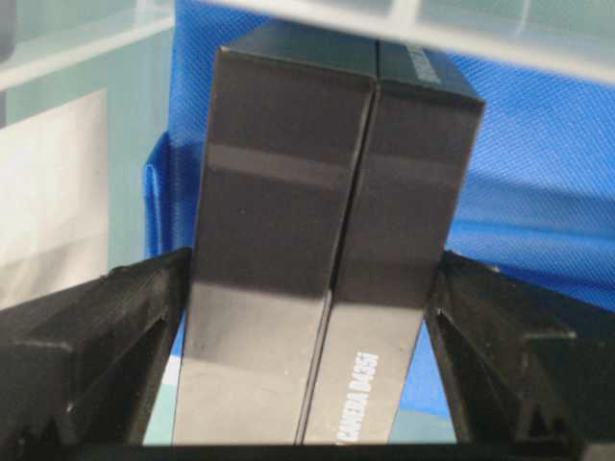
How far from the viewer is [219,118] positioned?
121 millimetres

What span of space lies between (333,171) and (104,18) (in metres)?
0.09

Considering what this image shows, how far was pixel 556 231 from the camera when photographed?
221mm

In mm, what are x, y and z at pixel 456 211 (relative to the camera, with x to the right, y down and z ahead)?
(54, -9, 220)

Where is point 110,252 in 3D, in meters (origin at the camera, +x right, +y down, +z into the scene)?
(-0.058, 0.004, 0.188)

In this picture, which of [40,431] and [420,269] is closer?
[40,431]

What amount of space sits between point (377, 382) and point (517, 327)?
0.171 feet

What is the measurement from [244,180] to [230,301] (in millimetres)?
29

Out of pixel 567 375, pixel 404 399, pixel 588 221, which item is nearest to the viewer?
pixel 567 375

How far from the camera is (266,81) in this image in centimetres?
11.7

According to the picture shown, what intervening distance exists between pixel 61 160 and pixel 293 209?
6.0cm

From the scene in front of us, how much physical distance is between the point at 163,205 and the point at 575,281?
150 millimetres

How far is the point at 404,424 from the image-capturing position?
263mm

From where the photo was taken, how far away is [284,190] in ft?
0.41

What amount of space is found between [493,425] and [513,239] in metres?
0.12

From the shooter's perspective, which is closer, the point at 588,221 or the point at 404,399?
the point at 588,221

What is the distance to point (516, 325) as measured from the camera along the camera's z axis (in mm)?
99

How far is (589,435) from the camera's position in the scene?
7.9 cm

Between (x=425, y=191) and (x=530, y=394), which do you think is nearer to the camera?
(x=530, y=394)

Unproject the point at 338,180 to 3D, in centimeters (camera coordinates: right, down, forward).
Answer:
(0.7, -1.2, 12.5)

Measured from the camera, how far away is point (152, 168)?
0.20m

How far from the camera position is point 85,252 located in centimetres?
17.1

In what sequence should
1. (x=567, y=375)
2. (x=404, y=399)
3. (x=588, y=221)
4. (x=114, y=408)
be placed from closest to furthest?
(x=567, y=375)
(x=114, y=408)
(x=588, y=221)
(x=404, y=399)
